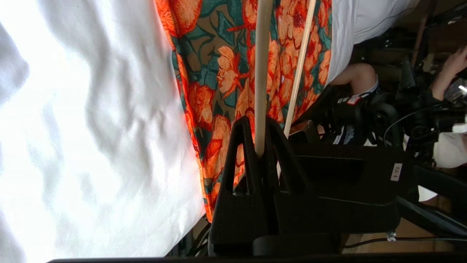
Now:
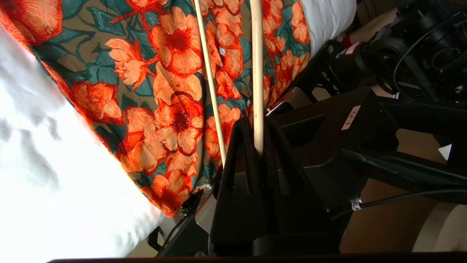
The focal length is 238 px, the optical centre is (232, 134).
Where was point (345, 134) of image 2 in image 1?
[397, 184]
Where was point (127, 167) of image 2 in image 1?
[205, 172]
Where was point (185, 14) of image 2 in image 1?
[271, 39]
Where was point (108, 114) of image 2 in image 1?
[204, 118]
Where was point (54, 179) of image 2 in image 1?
[149, 175]
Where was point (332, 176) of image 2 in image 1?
[387, 215]
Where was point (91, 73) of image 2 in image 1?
[202, 74]
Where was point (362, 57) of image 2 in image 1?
[361, 110]
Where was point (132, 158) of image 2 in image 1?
[210, 164]
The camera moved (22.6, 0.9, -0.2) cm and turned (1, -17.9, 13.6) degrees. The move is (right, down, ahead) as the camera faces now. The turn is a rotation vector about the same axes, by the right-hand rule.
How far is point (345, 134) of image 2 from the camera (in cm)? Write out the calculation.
In image 1: (397, 184)
Lens distortion: small
Corrected for the turn = (397, 184) rotated by (-1, 17.9, -13.6) degrees = (556, 141)
Parallax in x = 556 - 345 = 211 px
Pixels from centre = 556 - 232 = 324 px
Depth = (focal length * move right - pixels from centre * move ahead) / parallax = (238 * 22.6 - 324 * (-0.2)) / 211 = (5378.8 - (-64.8)) / 211 = 5443.6 / 211 = 25.8 cm
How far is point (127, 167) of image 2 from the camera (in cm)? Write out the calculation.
In image 1: (205, 172)
Lens distortion: small
Corrected for the turn = (205, 172) rotated by (-1, 17.9, -13.6) degrees = (290, 173)
Parallax in x = 290 - 127 = 163 px
Pixels from centre = 290 - 232 = 58 px
Depth = (focal length * move right - pixels from centre * move ahead) / parallax = (238 * 22.6 - 58 * (-0.2)) / 163 = (5378.8 - (-11.6)) / 163 = 5390.4 / 163 = 33.1 cm
